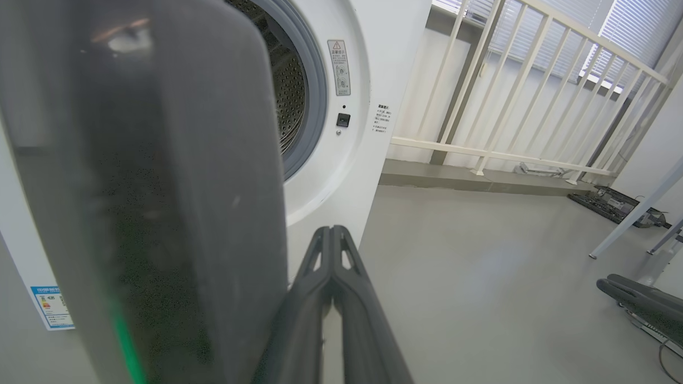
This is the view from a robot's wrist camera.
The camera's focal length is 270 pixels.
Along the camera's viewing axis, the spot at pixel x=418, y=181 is 1564 mm out.
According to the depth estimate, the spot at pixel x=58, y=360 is 440 mm from the camera.
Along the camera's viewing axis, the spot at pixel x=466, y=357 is 629 mm out.
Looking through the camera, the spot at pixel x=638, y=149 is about 2057 mm away.
